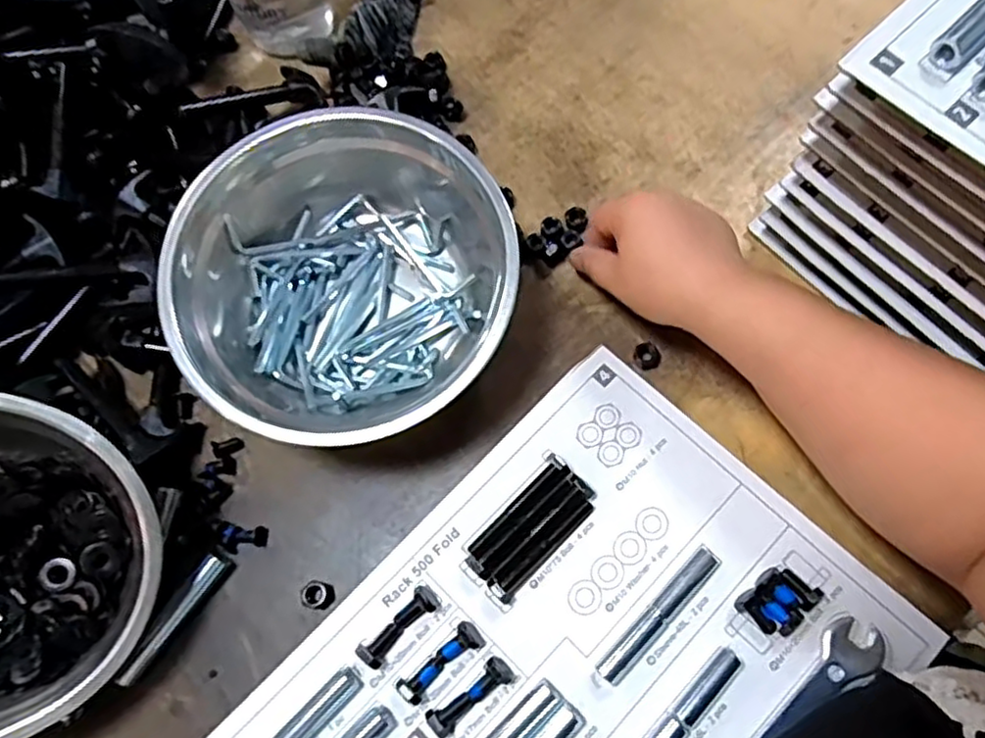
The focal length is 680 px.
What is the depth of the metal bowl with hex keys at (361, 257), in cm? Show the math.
Endpoints: (156, 278), (521, 278)
True span ≈ 23.6 cm
Apparent span = 521 - 156 = 365 px
Depth = focal length · true span / apparent span = 680 · 23.6 / 365 = 44.0 cm
